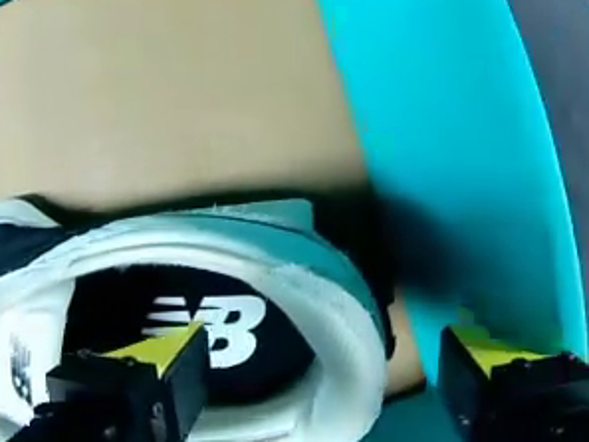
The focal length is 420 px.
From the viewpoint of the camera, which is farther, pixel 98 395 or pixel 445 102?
pixel 445 102

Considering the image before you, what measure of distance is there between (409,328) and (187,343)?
0.14 meters

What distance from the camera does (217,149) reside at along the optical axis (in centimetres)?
20.0

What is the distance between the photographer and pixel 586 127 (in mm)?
217

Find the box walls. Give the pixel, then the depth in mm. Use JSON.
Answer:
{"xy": [419, 86], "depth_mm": 117}

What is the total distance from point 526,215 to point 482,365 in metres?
0.04

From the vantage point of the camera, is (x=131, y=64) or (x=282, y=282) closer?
(x=282, y=282)

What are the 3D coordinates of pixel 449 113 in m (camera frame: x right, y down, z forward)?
(0.041, -0.028, 0.103)

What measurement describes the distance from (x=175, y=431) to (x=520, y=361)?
81 millimetres

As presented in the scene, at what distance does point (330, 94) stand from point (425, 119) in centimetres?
9.0

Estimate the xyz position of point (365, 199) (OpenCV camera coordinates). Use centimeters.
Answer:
(3.5, -1.1, 20.5)

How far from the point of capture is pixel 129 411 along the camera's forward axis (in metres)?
0.07

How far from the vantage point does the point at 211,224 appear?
128 mm

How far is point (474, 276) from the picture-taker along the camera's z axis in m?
0.12

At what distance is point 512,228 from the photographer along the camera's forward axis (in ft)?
0.29

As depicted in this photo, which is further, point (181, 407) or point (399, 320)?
point (399, 320)

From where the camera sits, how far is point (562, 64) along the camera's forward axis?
0.21 meters

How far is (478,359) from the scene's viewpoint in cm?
8.4
